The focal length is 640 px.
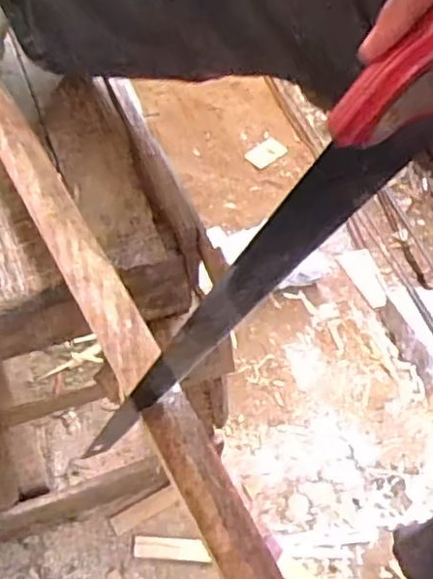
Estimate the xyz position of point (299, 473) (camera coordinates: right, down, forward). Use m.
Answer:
(0.153, 0.339, 1.162)

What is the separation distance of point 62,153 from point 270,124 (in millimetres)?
990

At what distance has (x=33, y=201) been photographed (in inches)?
23.50

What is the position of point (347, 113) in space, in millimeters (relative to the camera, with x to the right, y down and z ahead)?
(60, -80, 297)

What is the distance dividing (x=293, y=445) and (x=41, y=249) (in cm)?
73.5

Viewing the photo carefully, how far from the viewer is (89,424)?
1.21 meters

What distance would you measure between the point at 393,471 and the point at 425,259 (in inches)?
20.08

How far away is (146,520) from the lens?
3.550ft

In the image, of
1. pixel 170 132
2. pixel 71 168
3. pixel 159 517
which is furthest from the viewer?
pixel 170 132

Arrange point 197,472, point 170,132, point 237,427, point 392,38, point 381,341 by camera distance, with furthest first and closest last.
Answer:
point 170,132, point 381,341, point 237,427, point 197,472, point 392,38

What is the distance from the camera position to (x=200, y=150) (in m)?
1.55

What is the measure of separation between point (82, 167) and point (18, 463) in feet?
1.89

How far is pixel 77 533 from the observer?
1.08 m

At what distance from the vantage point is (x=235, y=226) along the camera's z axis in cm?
142.9

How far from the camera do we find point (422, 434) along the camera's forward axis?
121.0cm

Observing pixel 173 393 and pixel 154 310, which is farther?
pixel 154 310

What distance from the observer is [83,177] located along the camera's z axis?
66.0 centimetres

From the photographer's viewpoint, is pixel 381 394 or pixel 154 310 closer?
pixel 154 310

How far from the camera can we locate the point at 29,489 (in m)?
1.02

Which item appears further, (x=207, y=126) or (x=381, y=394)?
(x=207, y=126)

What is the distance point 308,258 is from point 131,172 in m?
0.77

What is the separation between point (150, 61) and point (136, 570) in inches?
32.72

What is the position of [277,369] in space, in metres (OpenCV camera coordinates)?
(0.123, 0.161, 1.286)
